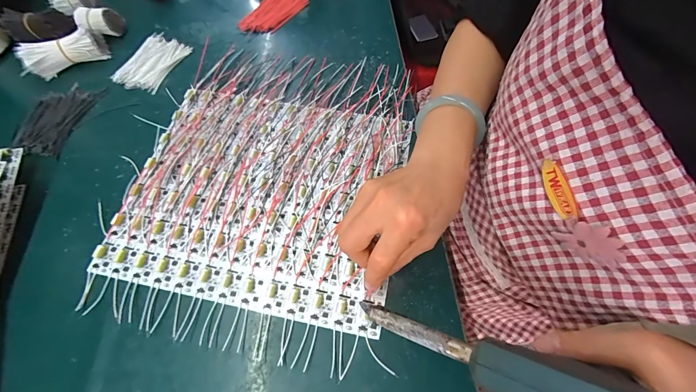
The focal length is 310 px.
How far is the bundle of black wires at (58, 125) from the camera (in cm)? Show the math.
Opposite edges: (12, 146), (105, 89)
Real span ≈ 13.4 cm
Span in pixels = √((105 − 12)² + (146 − 89)²) = 109 px
Distance from the camera = focal length × real span / span in pixels = 310 × 13.4 / 109 = 38.1 cm
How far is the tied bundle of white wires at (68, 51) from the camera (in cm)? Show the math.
Opposite edges: (22, 66), (107, 44)
Real span ≈ 11.5 cm
Span in pixels = √((107 − 22)² + (66 − 44)²) = 88 px
Distance from the camera = focal length × real span / span in pixels = 310 × 11.5 / 88 = 40.5 cm
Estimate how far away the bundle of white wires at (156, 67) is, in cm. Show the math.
Opposite edges: (176, 39), (129, 89)
Real span ≈ 9.3 cm
Span in pixels = √((176 − 129)² + (89 − 39)²) = 69 px
Distance from the camera = focal length × real span / span in pixels = 310 × 9.3 / 69 = 41.8 cm
